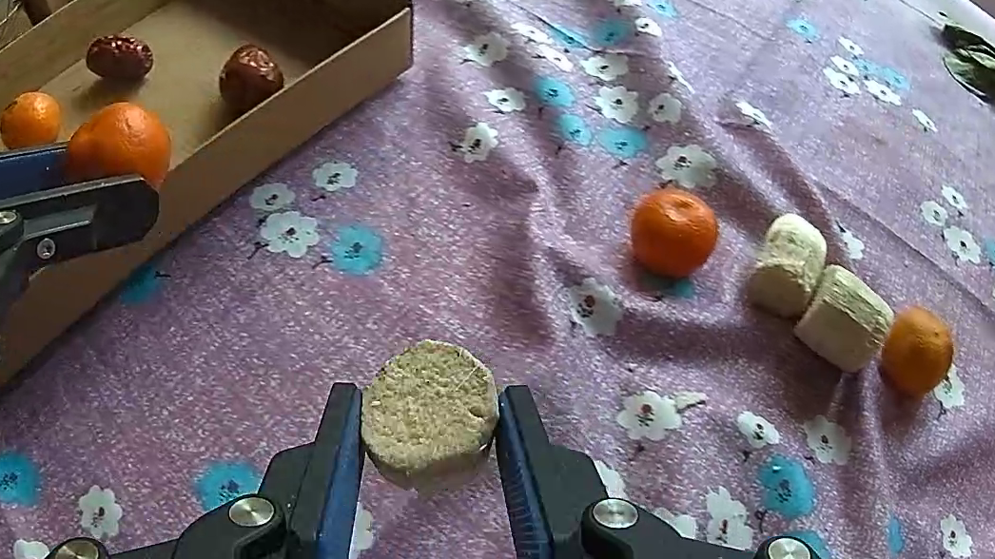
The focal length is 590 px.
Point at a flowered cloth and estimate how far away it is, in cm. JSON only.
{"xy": [528, 51], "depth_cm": 29.0}
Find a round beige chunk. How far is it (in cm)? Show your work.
Pixel: (429, 419)
Endpoints: (361, 409), (497, 409)
Size in the image = 497 - 361 = 136 px
Physical size: about 2.7 cm
Distance from the camera = focal length * physical size / size in the image = 590 * 2.7 / 136 = 11.7 cm
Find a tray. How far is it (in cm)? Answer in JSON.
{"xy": [268, 137], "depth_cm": 23.9}
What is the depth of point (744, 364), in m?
0.189
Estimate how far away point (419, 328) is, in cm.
20.7
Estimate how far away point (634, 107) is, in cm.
27.0
